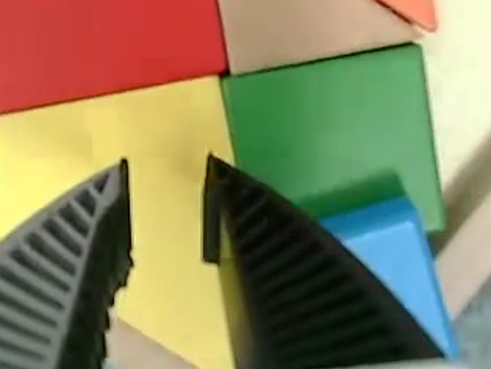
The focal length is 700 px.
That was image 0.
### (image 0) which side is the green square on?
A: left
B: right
B: right

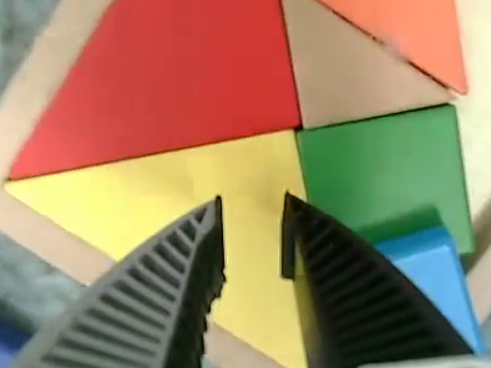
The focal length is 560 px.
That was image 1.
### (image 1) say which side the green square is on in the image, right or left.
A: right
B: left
A: right

